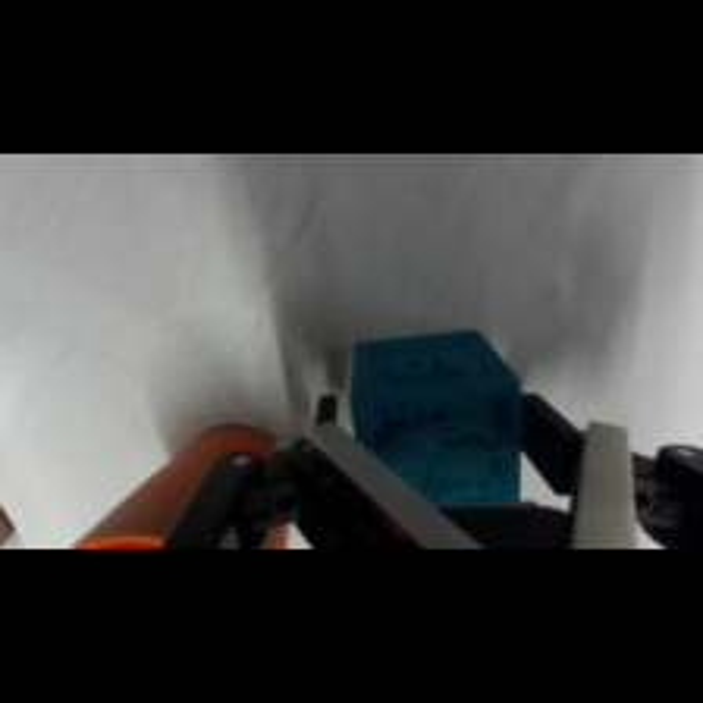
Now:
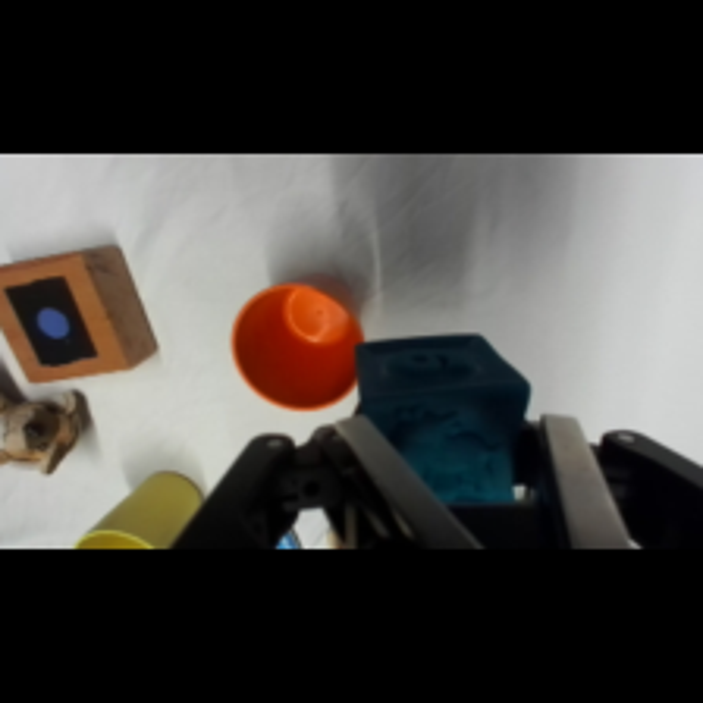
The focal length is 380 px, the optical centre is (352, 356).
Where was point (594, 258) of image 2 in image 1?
[649, 384]
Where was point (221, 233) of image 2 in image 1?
[76, 377]
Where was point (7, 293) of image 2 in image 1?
out of view
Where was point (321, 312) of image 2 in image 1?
hidden
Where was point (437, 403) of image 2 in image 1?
moved
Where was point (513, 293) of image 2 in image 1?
hidden
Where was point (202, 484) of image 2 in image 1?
out of view
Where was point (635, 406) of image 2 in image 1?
out of view
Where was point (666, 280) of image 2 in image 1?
out of view
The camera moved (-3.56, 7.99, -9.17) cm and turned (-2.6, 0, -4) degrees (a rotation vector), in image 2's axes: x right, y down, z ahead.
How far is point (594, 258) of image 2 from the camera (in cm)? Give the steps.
Match in image 1: (649, 384)
Lens distortion: small
Corrected for the turn = (649, 384) rotated by (2.6, 0, 4) degrees = (646, 387)
Shift in y = 387 - 258 = 129 px
Pixels from centre = 387 - 356 = 31 px
Depth = (focal length * move down - pixels from centre * move ahead) / shift = (380 * 7.99 - 31 * (-9.17)) / 129 = (3036.2 - (-284.27)) / 129 = 3320.47 / 129 = 25.7 cm
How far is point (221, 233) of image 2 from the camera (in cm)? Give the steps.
Match in image 1: (76, 377)
Lens distortion: small
Corrected for the turn = (76, 377) rotated by (2.6, 0, 4) degrees = (76, 340)
Shift in x = 76 - 221 = -145 px
Pixels from centre = 76 - 352 = -276 px
Depth = (focal length * move right - pixels from centre * move ahead) / shift = (380 * (-3.56) - (-276) * (-9.17)) / (-145) = (-1352.8 - 2530.92) / (-145) = -3883.72 / (-145) = 26.8 cm
